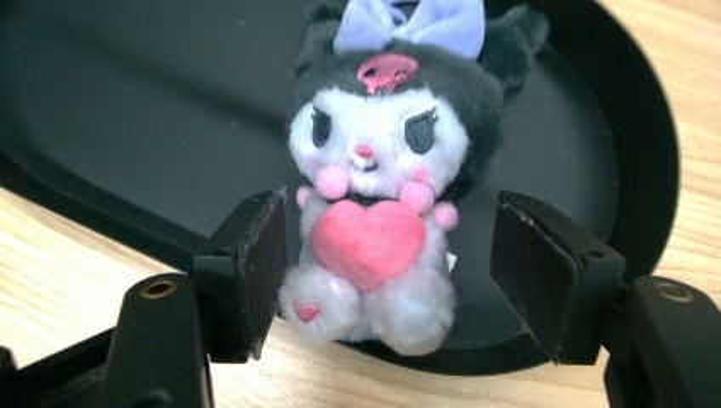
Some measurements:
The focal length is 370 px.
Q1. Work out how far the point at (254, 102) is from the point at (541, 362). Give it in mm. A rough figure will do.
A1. 148 millimeters

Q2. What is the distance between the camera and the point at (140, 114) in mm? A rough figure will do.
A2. 160 millimeters

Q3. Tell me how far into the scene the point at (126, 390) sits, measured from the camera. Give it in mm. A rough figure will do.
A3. 46 millimeters

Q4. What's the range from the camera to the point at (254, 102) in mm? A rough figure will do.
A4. 160 millimeters

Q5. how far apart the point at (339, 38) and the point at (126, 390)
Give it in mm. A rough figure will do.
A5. 114 millimeters

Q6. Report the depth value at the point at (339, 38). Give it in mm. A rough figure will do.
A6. 125 millimeters

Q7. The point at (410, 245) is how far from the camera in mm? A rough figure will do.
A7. 100 millimeters

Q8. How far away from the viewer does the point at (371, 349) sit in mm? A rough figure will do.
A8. 130 millimeters

